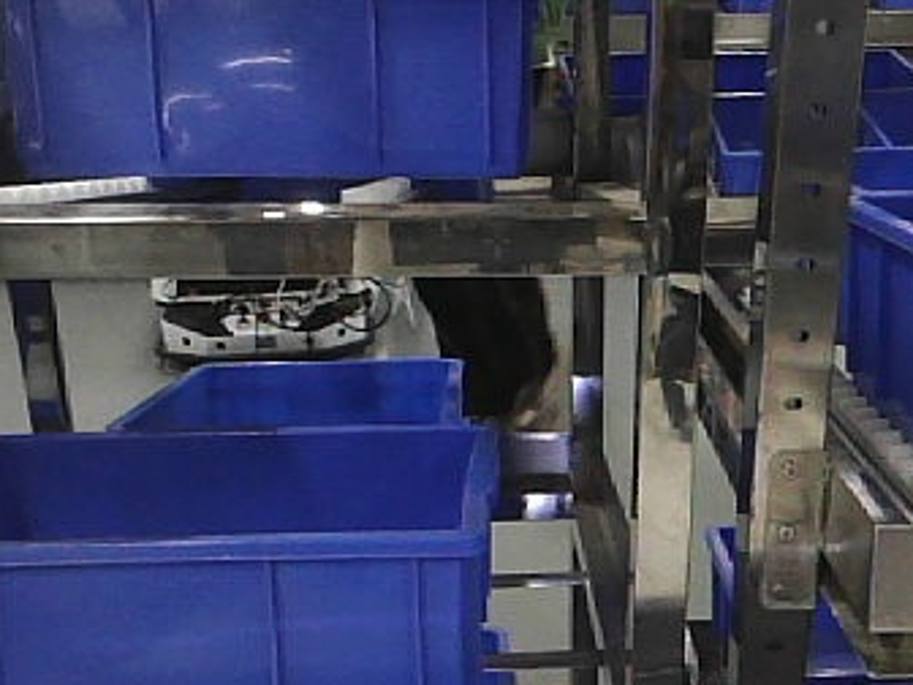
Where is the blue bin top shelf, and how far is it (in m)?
(110, 74), 1.188 m
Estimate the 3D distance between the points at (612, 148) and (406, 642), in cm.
76.2
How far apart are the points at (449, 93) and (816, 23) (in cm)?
47.7
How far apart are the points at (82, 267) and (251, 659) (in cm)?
28.7
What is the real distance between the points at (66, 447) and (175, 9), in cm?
40.4
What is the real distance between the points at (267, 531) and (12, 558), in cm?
32.6
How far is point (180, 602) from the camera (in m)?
0.920
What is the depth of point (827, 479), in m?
0.921
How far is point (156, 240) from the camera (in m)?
0.812
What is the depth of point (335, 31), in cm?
117.3
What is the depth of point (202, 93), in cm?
118.1
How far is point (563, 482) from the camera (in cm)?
169.9
